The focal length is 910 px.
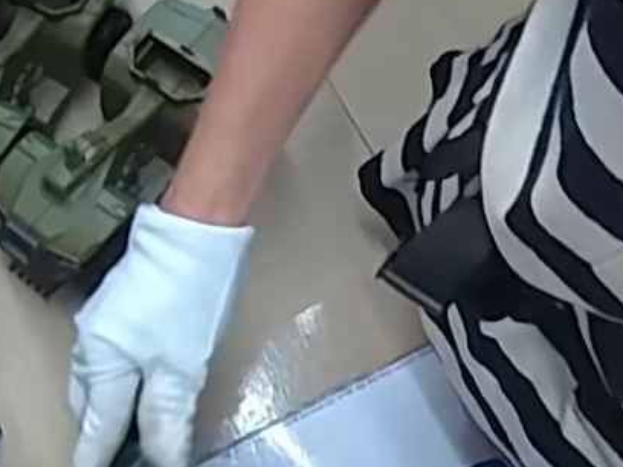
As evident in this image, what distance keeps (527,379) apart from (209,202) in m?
0.157

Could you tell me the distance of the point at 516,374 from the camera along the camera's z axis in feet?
1.277

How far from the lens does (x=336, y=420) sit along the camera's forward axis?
0.522 metres

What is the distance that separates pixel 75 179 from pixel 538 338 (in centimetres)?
25.4

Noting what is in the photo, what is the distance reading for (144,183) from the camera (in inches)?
21.35

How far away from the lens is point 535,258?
1.029 feet

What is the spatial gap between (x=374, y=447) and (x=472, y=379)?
118 mm

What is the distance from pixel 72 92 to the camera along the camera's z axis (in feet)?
1.913

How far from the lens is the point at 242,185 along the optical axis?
0.416m

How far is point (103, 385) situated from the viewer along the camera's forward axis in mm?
417

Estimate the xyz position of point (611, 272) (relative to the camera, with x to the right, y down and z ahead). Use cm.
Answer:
(8.8, 1.1, 28.0)

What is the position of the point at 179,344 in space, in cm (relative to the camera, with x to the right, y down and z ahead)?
(-6.1, 5.1, 41.4)

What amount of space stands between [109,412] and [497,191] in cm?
20.7

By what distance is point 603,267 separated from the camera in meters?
0.282

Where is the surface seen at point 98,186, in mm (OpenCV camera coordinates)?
(-118, -26, 491)

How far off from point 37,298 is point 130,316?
14.2cm

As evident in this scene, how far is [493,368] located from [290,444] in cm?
16.0

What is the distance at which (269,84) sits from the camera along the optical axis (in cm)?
40.5
